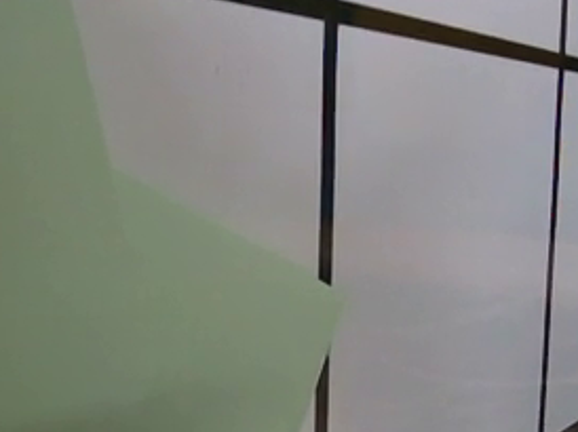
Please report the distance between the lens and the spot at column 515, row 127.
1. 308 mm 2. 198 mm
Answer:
2
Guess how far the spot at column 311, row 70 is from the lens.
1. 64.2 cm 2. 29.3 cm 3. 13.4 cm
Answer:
3
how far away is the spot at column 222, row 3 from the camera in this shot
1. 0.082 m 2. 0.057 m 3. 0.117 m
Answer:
3
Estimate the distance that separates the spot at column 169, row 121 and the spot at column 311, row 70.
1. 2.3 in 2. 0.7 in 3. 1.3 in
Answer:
3
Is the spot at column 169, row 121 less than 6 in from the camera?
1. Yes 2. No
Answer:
1
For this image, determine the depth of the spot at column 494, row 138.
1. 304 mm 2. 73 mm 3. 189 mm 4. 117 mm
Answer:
3
